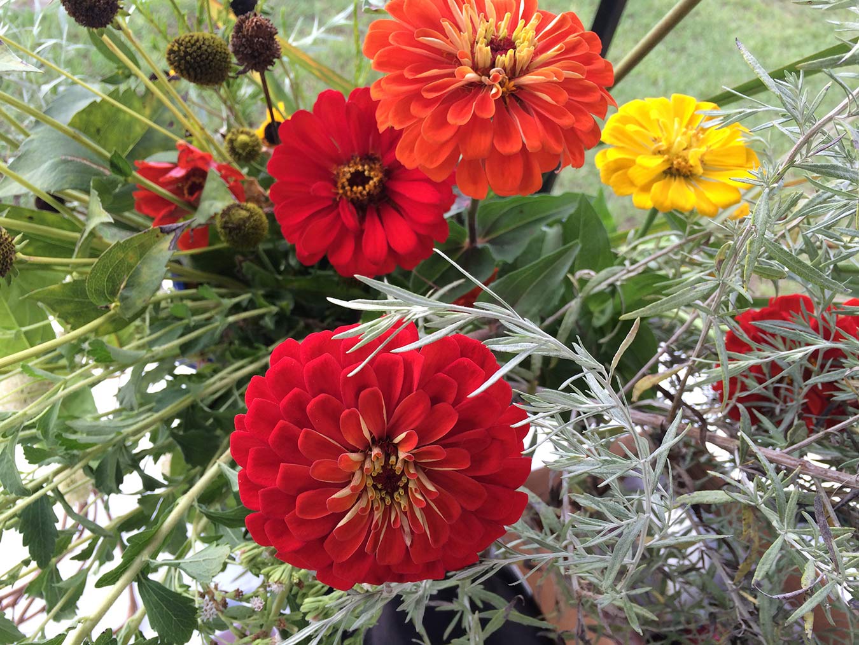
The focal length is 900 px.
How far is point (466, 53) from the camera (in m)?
0.27
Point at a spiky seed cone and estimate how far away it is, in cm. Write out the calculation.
Pixel: (199, 58)
Edge pixels: (167, 46), (228, 68)
Size in pixels = √((228 - 167)² + (68 - 46)²) = 65 px
Physical size ≈ 2.3 cm
Depth = focal length × physical size / size in pixels = 900 × 2.3 / 65 = 31.8 cm
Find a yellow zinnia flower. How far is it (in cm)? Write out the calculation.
Pixel: (675, 156)
Edge pixels: (603, 140), (749, 173)
Size in pixels = √((749 - 603)² + (173 - 140)²) = 150 px
Physical size ≈ 5.4 cm
Depth = focal length × physical size / size in pixels = 900 × 5.4 / 150 = 32.4 cm
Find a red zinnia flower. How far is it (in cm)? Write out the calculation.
Pixel: (380, 458)
Edge pixels: (233, 456), (529, 461)
Size in pixels = √((529 - 233)² + (461 - 456)²) = 296 px
Physical size ≈ 7.9 cm
Depth = focal length × physical size / size in pixels = 900 × 7.9 / 296 = 24.0 cm
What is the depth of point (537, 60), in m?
0.27
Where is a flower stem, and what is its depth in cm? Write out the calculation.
Pixel: (270, 110)
Edge pixels: (263, 71), (276, 144)
Size in pixels = √((276 - 263)² + (144 - 71)²) = 74 px
Physical size ≈ 3.0 cm
Depth = focal length × physical size / size in pixels = 900 × 3.0 / 74 = 36.5 cm
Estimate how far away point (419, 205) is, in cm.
31.1
